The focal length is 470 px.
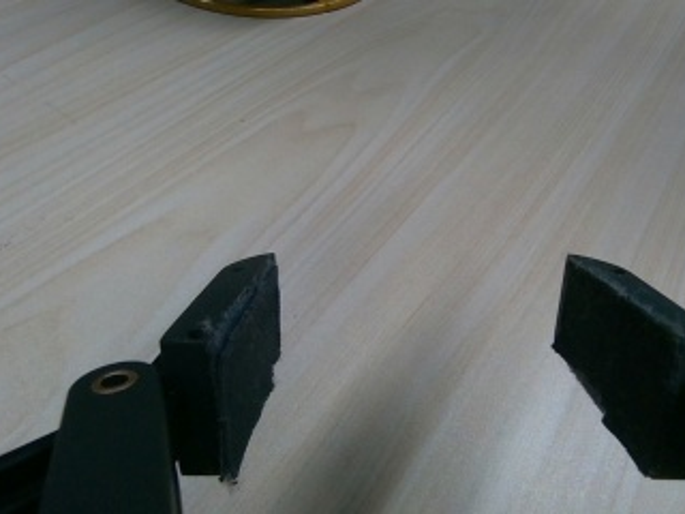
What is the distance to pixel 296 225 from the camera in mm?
179

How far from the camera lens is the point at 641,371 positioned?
72 mm

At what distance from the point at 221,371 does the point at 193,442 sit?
13mm

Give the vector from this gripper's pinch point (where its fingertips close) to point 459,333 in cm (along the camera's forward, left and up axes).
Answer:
(4.7, -2.2, -1.9)

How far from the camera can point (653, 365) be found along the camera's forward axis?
6.9cm

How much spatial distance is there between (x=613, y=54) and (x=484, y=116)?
0.111 meters

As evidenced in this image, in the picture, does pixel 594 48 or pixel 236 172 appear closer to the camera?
pixel 236 172

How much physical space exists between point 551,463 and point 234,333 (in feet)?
0.375

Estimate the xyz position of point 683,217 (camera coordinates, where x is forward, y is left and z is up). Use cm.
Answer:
(19.6, -15.3, 1.8)

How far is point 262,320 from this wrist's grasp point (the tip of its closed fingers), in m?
0.041

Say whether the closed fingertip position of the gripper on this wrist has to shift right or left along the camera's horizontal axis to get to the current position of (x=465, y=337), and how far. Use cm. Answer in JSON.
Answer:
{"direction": "right", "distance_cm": 2.4}

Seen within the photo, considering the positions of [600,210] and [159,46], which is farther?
[159,46]

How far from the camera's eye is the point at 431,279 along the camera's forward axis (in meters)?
0.170

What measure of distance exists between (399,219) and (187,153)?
91mm

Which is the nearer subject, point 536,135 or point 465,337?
point 465,337

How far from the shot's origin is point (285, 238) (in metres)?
0.176

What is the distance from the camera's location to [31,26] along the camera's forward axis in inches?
9.05

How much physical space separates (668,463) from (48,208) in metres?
0.197

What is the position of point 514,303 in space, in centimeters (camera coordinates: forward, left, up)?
(16.7, -6.4, -1.7)

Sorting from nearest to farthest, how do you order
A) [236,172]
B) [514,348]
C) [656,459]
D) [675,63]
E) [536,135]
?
1. [656,459]
2. [514,348]
3. [236,172]
4. [536,135]
5. [675,63]

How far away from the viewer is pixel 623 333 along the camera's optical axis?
76 mm

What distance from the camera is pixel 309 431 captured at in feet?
0.457

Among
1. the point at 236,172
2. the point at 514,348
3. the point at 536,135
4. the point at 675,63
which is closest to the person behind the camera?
the point at 514,348

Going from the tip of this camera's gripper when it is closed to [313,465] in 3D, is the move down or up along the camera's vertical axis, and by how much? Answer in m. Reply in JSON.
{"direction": "down", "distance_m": 0.053}

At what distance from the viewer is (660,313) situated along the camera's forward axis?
2.76 inches

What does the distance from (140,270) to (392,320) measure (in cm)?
8.8

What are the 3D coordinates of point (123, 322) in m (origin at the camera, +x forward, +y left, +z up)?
(0.154, 0.070, -0.021)
